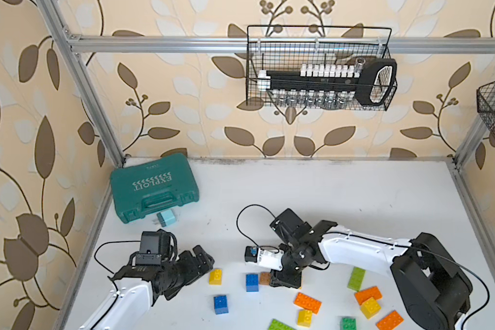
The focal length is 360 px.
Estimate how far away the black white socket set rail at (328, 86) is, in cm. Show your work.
Edges: (327, 64), (330, 108)
Real size ~ 11.0 cm
Apparent size = sqrt((330 - 327)**2 + (108 - 64)**2) = 44 px
Depth = focal length * real size / apparent size = 360 * 11.0 / 44 = 90.0 cm
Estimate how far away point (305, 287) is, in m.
0.945
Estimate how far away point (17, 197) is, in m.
0.788
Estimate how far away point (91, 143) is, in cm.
111.4
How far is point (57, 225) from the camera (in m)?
0.926
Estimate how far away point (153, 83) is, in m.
1.047
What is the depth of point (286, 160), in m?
1.245
